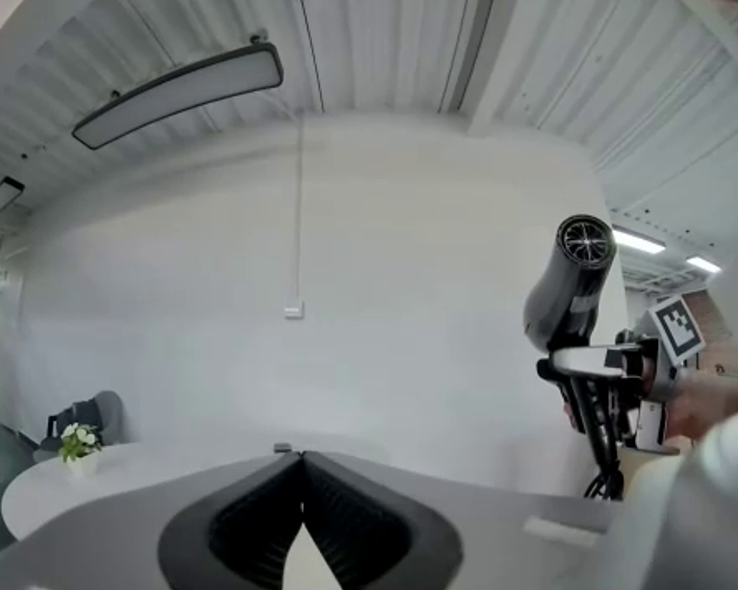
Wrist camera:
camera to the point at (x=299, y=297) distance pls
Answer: approximately 1163mm
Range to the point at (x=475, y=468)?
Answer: approximately 1049mm
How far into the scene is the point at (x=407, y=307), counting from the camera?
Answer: approximately 1195mm
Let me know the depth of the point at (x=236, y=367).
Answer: approximately 1060mm
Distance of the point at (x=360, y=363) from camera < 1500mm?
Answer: yes
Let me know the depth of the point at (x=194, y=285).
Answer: approximately 1134mm
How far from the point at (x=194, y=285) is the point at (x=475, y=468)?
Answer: approximately 1726mm
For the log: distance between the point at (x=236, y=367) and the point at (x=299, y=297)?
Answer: approximately 468mm
